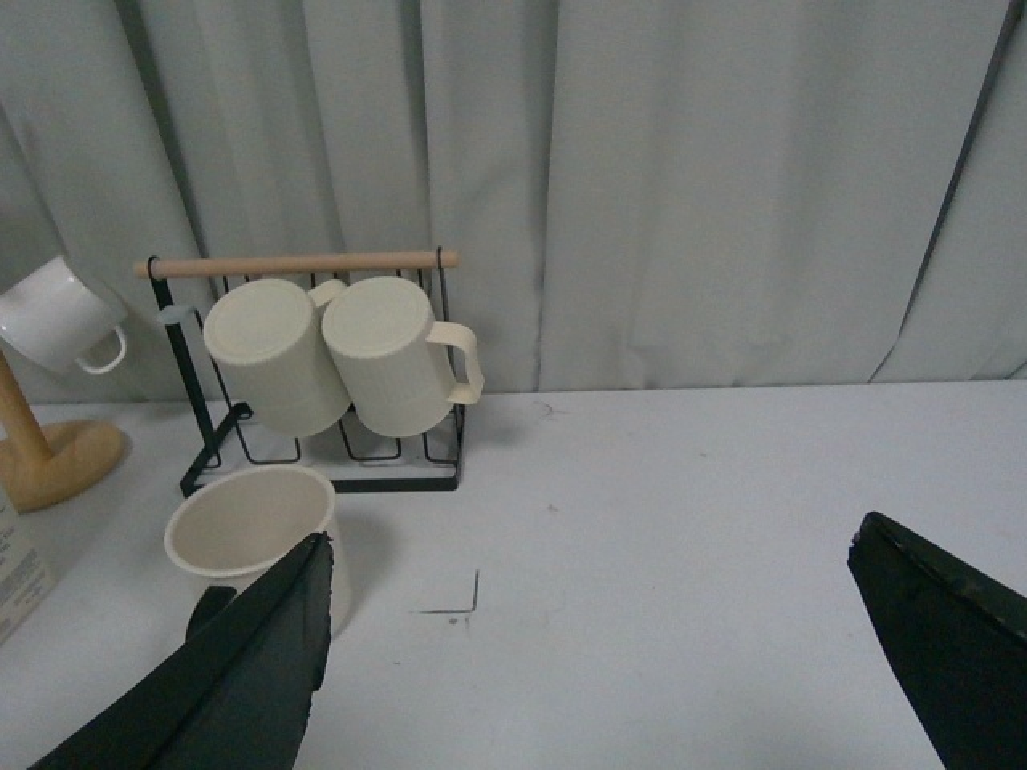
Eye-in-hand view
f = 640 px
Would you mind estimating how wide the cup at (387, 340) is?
8.7 centimetres
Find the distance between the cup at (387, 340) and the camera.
41.6 centimetres
